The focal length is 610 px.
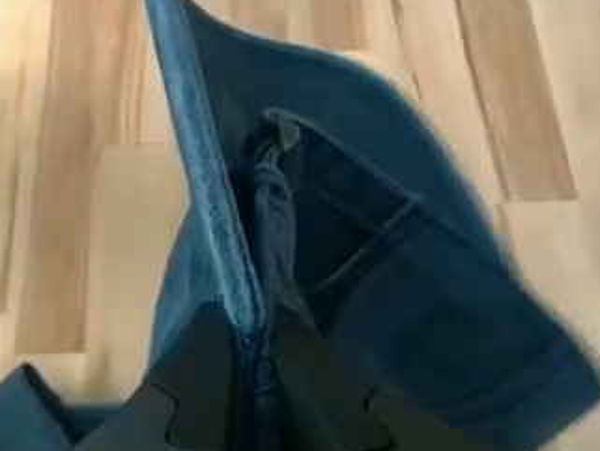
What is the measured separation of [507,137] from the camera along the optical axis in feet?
1.205

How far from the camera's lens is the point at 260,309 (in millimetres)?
98

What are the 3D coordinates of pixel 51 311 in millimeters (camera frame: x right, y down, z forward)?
(-133, 46, 307)

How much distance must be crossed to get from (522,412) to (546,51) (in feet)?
0.813

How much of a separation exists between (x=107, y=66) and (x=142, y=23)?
3.8 centimetres

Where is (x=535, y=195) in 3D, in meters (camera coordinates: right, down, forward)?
(0.126, -0.016, 0.356)

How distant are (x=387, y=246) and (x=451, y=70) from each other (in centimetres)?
20.4

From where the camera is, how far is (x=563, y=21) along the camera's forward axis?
1.308ft

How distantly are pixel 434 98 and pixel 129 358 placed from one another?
0.751 ft

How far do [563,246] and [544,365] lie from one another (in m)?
0.142

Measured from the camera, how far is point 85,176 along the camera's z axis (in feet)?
1.099

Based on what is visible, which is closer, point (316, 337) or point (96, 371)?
point (316, 337)

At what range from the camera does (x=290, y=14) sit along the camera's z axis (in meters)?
0.385

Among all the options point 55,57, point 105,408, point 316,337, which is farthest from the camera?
point 55,57

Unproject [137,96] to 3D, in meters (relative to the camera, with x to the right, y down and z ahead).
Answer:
(-0.098, -0.078, 0.356)

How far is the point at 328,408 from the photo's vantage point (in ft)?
0.229

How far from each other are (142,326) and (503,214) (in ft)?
0.668

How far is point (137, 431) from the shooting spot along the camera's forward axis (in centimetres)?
6.0

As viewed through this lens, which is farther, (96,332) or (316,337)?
(96,332)

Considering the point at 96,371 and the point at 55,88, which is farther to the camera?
the point at 55,88

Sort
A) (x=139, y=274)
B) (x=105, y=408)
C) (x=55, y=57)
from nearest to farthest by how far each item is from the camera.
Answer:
(x=105, y=408) < (x=139, y=274) < (x=55, y=57)

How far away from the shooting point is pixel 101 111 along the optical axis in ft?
1.150

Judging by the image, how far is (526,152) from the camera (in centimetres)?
36.5
